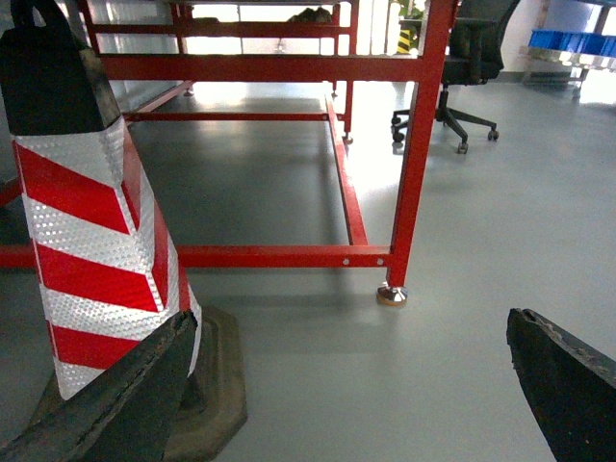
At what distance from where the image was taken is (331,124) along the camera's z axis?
199.1cm

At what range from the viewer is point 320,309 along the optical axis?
971mm

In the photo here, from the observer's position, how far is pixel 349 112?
6.967ft

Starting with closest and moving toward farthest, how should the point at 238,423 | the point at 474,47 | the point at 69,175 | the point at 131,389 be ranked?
the point at 131,389 → the point at 69,175 → the point at 238,423 → the point at 474,47

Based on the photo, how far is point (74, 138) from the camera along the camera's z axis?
1.490 ft

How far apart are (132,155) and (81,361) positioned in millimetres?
303

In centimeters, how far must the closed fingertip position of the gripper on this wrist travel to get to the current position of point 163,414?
4.8

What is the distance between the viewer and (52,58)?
42.2cm

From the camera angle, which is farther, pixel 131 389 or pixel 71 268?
pixel 71 268

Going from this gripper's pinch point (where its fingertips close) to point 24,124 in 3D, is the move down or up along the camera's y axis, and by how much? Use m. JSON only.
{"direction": "up", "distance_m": 0.156}

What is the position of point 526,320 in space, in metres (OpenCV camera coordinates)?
(0.051, 0.019, 0.093)

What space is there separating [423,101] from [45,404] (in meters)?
0.884

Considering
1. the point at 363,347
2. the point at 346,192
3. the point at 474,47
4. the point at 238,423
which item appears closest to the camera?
the point at 238,423

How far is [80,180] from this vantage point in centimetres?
47.2

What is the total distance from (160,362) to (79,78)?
477mm

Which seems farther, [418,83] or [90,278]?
[418,83]

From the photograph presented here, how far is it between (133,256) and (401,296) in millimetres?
672

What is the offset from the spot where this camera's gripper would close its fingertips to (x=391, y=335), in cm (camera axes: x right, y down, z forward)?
(17.0, 20.1, 80.3)

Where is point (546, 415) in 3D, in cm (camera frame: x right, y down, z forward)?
(5.2, 3.9, 8.6)

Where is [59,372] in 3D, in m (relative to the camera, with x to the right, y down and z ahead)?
(-0.358, 0.185, 0.540)

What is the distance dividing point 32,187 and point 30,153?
1.64 inches

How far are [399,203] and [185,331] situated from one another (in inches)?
31.45

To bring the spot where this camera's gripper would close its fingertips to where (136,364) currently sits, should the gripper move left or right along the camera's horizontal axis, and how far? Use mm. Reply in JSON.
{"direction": "left", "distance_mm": 45}

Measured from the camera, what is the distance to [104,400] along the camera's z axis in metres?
0.068

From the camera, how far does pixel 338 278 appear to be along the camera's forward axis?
108.2 cm

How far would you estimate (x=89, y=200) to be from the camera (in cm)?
48.4

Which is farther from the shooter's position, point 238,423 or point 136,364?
point 238,423
